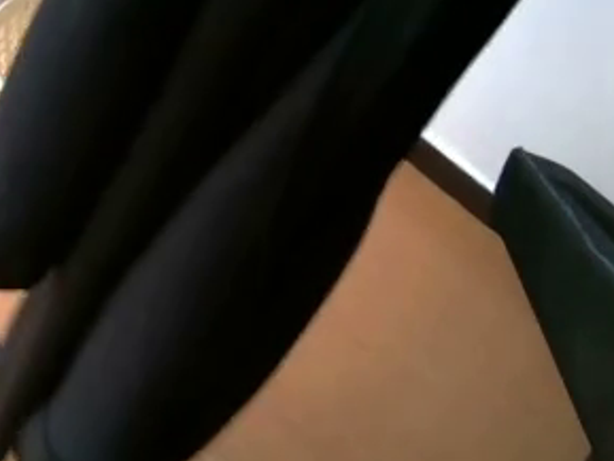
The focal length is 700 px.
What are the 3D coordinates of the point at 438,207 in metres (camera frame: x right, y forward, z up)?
(0.275, 1.549, 0.052)

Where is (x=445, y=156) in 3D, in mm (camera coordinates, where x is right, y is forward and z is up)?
(272, 1455, 153)

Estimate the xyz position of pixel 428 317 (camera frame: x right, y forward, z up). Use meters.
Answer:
(0.229, 1.412, -0.169)

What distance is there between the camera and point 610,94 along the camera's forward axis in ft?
3.902

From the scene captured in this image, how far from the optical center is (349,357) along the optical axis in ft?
4.283

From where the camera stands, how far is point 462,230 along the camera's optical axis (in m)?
1.547

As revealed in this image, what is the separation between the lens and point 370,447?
1245mm

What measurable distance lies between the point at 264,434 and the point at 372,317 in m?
0.320

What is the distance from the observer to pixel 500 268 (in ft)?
5.061

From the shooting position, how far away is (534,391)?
4.704 ft

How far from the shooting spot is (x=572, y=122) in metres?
1.260

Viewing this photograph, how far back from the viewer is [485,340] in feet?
4.729

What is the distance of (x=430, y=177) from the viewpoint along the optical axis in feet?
5.008

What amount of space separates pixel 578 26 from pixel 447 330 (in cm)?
60.4
